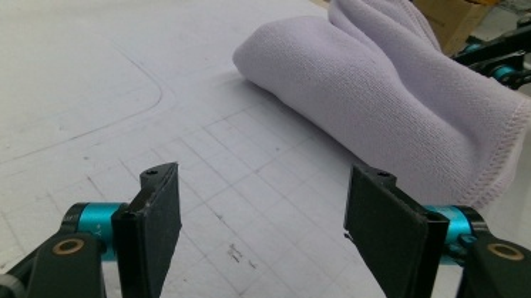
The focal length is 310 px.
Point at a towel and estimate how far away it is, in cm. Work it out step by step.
Location: (389, 100)
Edges: (296, 17), (514, 173)
Size in pixels = √((514 − 296)² + (173 − 17)²) = 268 px
True size ≈ 17.2 cm
Distance = focal length × true size ÷ size in pixels = 310 × 17.2 ÷ 268 = 19.9 cm
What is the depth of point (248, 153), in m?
0.197
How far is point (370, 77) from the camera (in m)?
0.188
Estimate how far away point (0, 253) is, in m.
0.126
